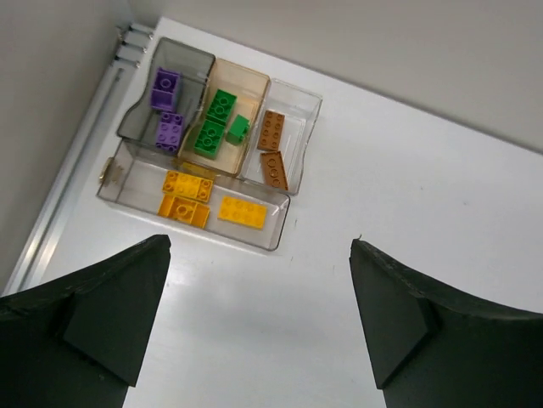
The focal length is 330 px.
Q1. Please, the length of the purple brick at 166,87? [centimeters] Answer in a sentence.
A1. In the real world, the longest dimension of the purple brick at 166,87 is about 5.5 centimeters.

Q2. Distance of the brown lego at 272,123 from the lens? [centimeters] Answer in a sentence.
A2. The camera sees the brown lego at 272,123 at a depth of 51.2 centimeters.

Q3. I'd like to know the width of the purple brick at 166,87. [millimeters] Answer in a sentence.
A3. The physical width of the purple brick at 166,87 comes out to 37 millimeters.

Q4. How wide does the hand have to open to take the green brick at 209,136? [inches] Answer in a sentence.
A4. A gripper closing on the green brick at 209,136 needs an opening of about 1.3 inches.

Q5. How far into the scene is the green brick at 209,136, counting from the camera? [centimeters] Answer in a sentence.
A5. In camera coordinates, the green brick at 209,136 has a depth of 47.9 centimeters.

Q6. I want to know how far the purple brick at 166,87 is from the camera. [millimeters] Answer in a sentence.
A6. From where the picture was taken, the purple brick at 166,87 is about 463 millimeters away.

